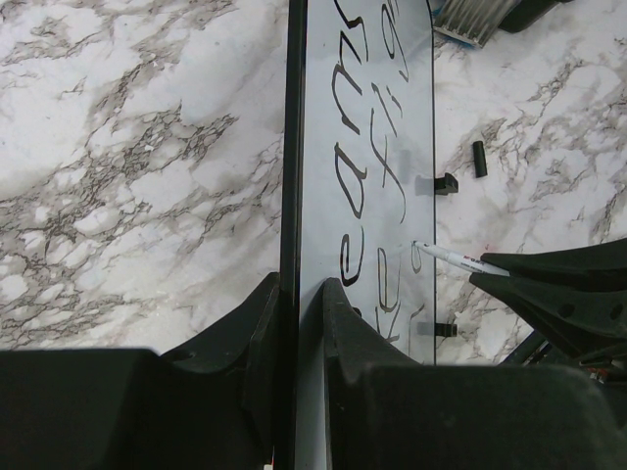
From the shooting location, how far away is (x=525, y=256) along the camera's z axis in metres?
0.240

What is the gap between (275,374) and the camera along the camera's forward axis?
0.360 feet

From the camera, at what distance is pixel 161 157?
0.371 m

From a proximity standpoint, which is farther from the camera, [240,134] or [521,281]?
[240,134]

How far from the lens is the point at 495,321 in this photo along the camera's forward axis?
41.9 cm

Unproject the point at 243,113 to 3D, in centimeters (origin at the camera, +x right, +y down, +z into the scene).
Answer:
(-7.4, -12.9, 39.0)

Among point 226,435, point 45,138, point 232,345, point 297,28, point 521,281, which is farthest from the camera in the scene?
point 45,138

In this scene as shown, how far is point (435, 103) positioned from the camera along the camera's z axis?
17.08 inches

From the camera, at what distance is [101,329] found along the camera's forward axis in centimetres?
34.6

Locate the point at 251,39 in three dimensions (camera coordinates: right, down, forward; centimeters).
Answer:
(-6.8, -21.0, 40.0)

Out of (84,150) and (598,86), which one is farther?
(598,86)

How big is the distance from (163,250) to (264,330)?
301 mm

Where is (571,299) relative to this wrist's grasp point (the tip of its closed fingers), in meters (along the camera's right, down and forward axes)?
(0.140, 0.012, 0.049)

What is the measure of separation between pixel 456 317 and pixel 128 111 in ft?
1.296

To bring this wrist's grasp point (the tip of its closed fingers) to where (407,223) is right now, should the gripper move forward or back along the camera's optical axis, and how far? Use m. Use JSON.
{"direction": "forward", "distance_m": 0.132}

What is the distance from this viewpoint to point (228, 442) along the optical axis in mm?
64

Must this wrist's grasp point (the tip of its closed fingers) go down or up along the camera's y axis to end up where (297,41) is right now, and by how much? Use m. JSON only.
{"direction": "up", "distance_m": 0.089}

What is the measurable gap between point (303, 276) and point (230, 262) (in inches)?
10.13

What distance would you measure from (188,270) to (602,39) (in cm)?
57.8

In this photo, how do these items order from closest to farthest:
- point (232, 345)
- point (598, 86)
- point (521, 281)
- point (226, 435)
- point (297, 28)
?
point (226, 435) → point (232, 345) → point (297, 28) → point (521, 281) → point (598, 86)

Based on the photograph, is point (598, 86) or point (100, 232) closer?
point (100, 232)

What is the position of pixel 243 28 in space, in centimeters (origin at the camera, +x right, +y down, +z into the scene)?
(-7.6, -22.2, 40.0)

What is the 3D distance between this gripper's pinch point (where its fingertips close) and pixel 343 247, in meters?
0.028

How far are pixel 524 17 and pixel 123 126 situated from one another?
1.473ft

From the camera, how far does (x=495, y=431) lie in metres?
0.031

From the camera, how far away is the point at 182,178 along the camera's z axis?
37.2 cm

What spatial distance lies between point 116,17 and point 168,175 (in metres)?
0.169
